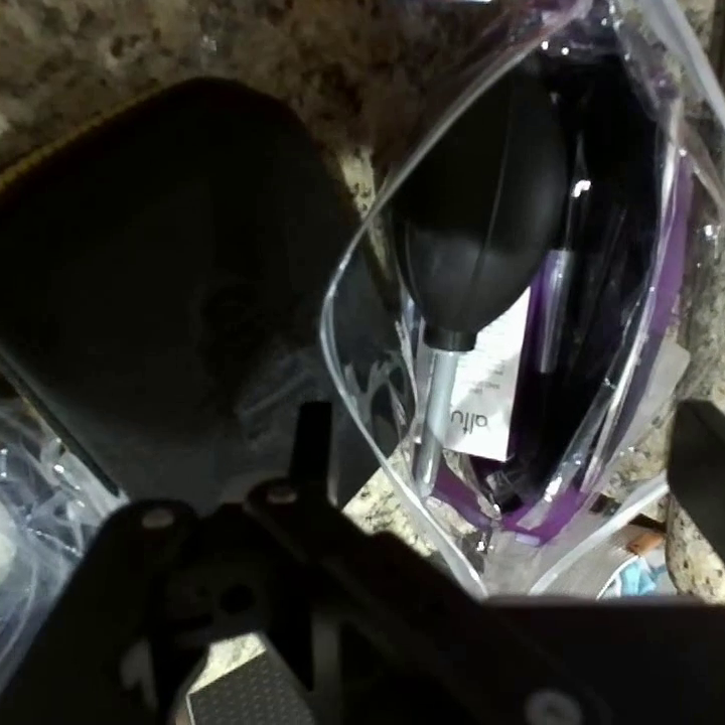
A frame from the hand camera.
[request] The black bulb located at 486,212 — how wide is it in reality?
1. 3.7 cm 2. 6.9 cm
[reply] 2
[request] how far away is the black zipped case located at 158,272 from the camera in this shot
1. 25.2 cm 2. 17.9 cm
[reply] 2
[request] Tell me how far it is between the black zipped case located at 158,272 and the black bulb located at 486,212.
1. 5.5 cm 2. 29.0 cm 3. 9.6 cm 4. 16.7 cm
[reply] 3
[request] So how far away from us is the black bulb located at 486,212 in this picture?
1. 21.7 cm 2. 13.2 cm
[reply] 1
